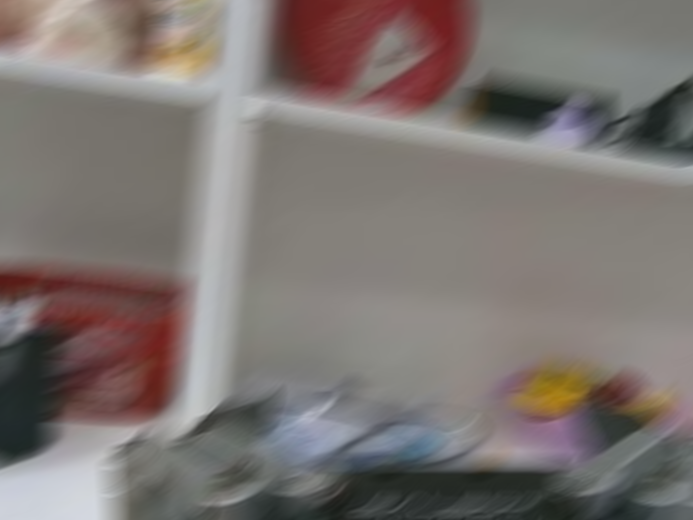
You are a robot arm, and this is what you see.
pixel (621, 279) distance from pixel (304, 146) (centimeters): 47.0
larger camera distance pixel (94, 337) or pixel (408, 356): pixel (408, 356)
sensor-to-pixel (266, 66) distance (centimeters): 66.3
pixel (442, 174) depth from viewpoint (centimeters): 83.2
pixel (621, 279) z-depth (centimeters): 87.0
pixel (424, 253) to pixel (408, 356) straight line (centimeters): 14.2
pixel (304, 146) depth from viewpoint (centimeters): 81.9
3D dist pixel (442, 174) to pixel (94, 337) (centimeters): 45.4
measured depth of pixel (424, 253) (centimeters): 84.7
